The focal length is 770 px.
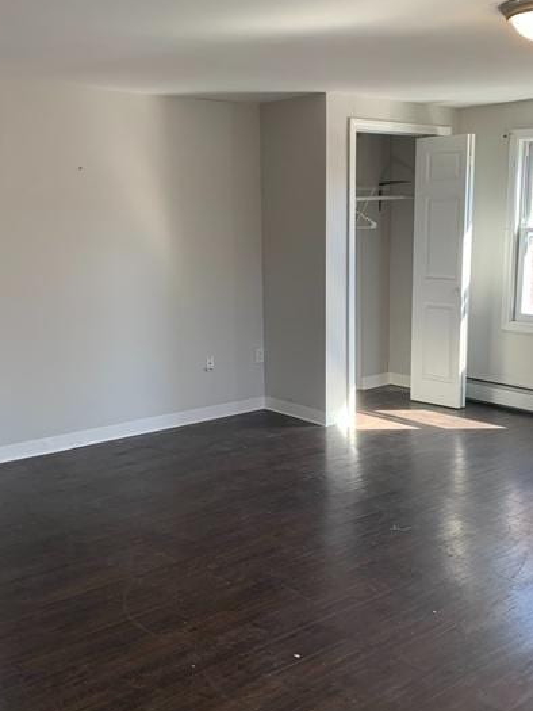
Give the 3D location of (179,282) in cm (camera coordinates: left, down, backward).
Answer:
(64, -54, -576)

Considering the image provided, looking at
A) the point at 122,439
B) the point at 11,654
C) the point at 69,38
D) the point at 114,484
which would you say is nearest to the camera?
the point at 11,654

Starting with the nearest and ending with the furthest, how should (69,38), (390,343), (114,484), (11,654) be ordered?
(11,654) → (69,38) → (114,484) → (390,343)

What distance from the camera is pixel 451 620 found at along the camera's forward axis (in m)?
2.97

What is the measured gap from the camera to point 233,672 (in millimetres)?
2689

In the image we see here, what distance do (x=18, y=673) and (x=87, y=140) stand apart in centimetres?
354

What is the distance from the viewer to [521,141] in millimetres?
5883

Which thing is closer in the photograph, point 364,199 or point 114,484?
point 114,484

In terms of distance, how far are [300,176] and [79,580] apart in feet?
11.2

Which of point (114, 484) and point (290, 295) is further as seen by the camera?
point (290, 295)

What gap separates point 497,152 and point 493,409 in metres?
2.05

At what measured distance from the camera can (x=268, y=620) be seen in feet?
9.90

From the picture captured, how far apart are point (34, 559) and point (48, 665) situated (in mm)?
948

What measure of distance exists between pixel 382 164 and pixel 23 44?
375cm

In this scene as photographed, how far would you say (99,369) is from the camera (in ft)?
17.8

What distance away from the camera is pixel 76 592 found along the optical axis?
3.32 metres

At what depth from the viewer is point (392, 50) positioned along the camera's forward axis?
387 cm

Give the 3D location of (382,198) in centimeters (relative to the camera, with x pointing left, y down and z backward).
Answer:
(-94, -127, -627)

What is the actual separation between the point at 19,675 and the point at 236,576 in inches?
39.9

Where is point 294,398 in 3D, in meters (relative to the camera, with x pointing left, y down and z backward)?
(-0.22, 0.34, -6.05)

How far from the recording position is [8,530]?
13.1 ft

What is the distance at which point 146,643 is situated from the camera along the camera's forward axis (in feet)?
9.48

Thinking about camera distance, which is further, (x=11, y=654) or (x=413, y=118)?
(x=413, y=118)
